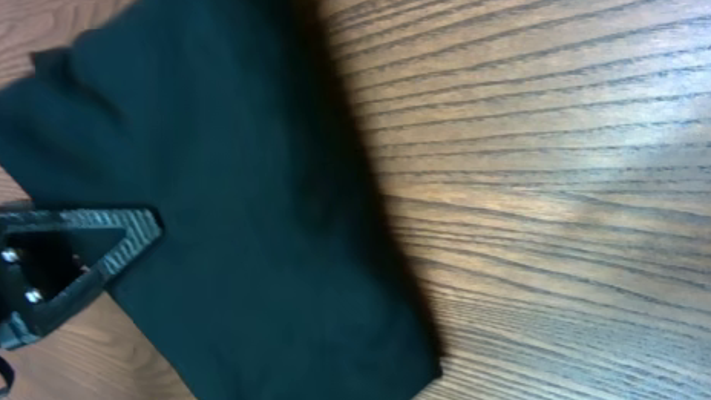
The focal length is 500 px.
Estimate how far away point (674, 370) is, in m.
0.203
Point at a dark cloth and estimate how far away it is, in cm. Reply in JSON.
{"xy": [170, 118], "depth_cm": 23.6}
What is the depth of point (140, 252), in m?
0.255
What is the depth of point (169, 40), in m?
0.225
